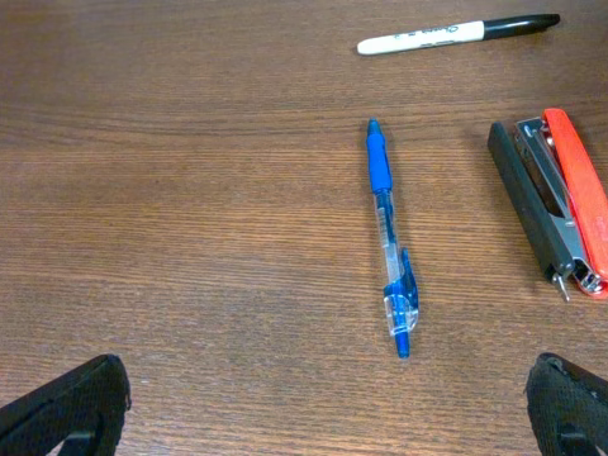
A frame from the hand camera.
Comparing point [419, 88] and point [461, 226], the smaller distance from the camera belongs to point [461, 226].
Point [174, 424] and point [485, 177] differ in depth, and the closer of them is point [174, 424].
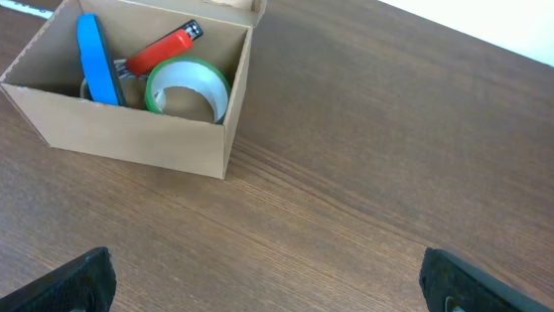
Comparing point [354, 175] and point [197, 215], the smaller distance from the camera belongs to point [197, 215].
Point [195, 135] and point [399, 267] differ in depth, and the closer of them is point [195, 135].
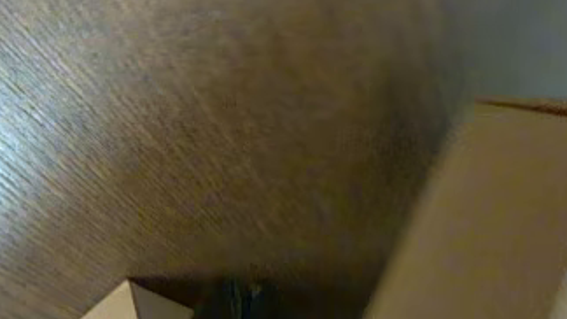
Comparing point [228, 27] and point [557, 44], the smaller distance from the camera belongs to point [228, 27].
Point [158, 246] and point [464, 272] differ in depth, and the closer of them is point [464, 272].
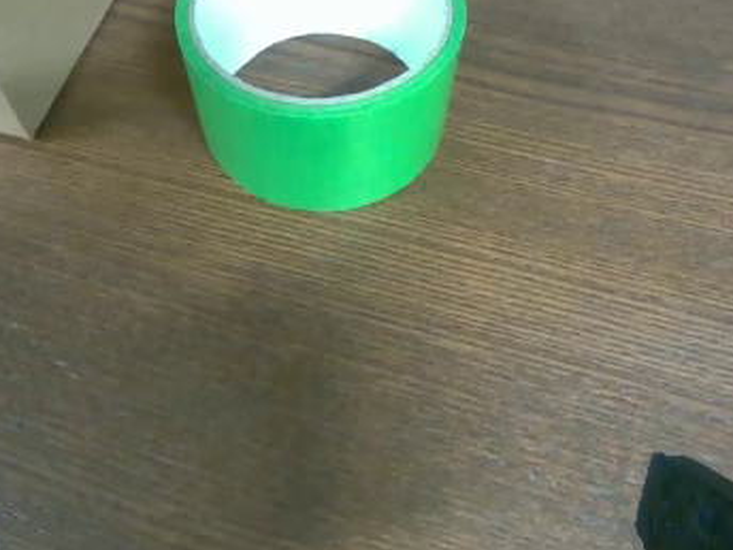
Comparing point [725, 105] and point [561, 531], the smaller distance from the camera belongs to point [561, 531].
Point [137, 114] and point [516, 418] differ in depth, and the closer of them is point [516, 418].
